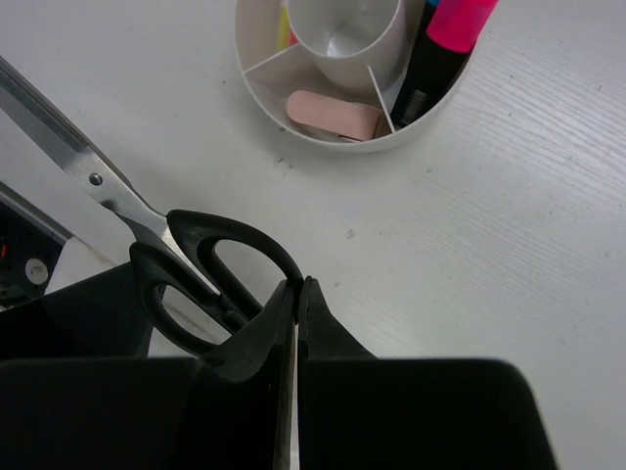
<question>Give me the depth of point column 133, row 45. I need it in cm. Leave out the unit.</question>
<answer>36.0</answer>
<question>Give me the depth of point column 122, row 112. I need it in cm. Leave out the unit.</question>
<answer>37.2</answer>
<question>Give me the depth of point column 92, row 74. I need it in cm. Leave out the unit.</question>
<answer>37.6</answer>
